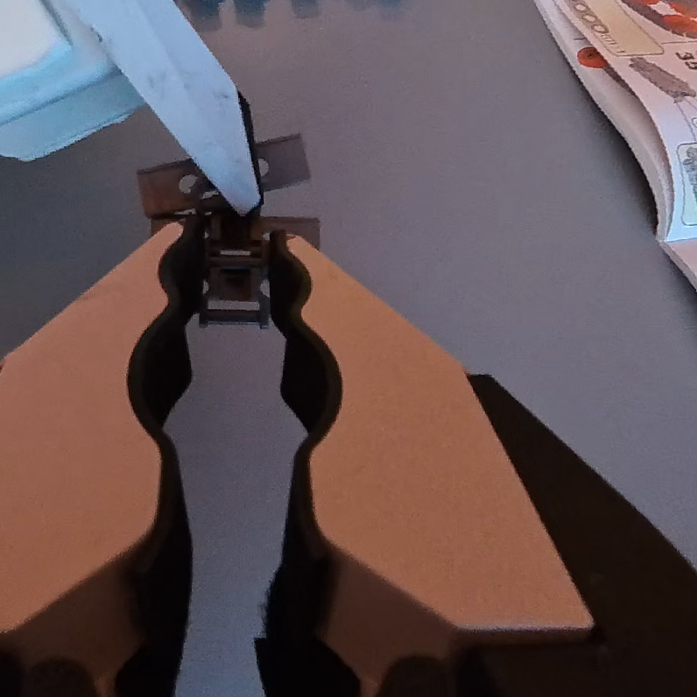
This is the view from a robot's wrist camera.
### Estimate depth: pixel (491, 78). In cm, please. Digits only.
29.2

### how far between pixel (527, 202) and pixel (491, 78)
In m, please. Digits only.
0.059

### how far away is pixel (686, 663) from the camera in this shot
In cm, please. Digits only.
6.9

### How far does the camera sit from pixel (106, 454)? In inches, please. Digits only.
3.1

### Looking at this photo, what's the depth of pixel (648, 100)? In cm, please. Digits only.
28.3

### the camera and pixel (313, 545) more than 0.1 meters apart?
No.

